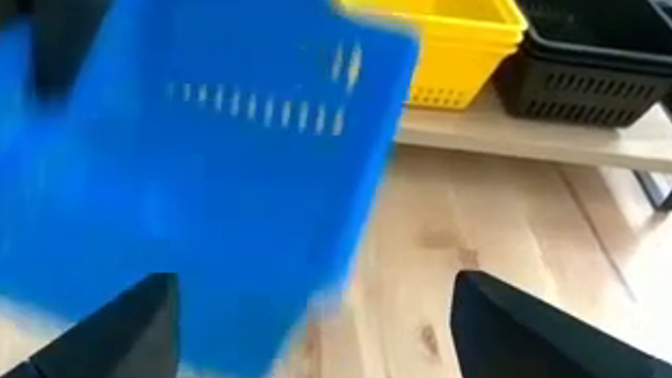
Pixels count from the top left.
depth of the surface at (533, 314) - 8.9 cm.
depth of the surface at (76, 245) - 13.7 cm.
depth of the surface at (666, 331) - 42.2 cm.
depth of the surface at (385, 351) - 36.9 cm.
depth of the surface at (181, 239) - 12.9 cm.
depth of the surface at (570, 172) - 51.4 cm.
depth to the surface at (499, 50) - 42.5 cm.
